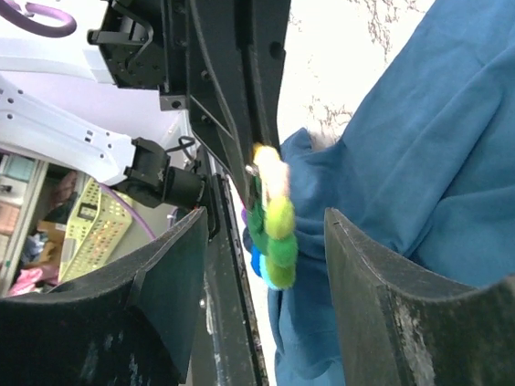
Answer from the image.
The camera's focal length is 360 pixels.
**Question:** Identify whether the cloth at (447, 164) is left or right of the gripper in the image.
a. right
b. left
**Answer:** a.

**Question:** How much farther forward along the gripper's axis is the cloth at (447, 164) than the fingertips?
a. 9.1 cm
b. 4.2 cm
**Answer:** a.

